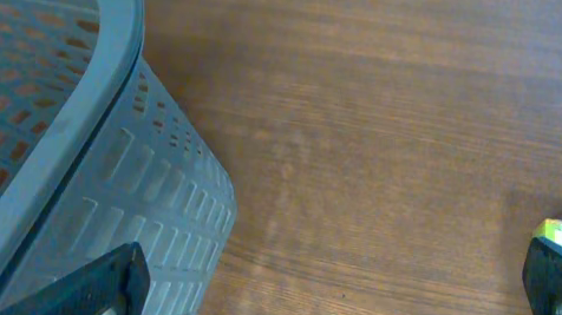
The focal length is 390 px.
how far forward along the gripper's axis is the grey perforated basket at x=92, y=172 relative to the finger tips -> 3.0 in.
Where is the grey perforated basket left-right relative to the gripper fingers, and how far? -> Left 4.4 in.
